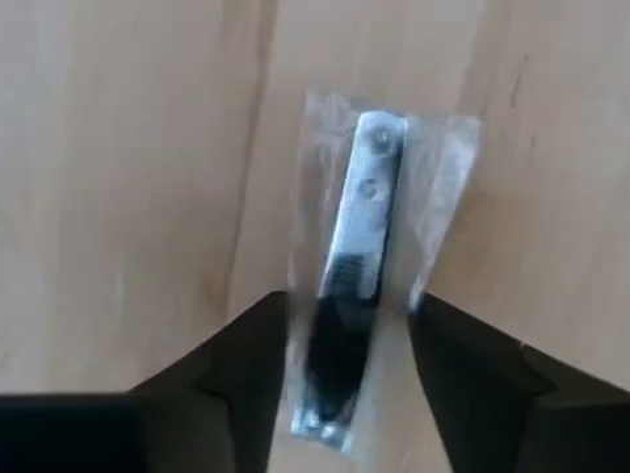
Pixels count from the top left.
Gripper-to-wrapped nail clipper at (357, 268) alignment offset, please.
right by 0.0 cm, up by 1.6 cm
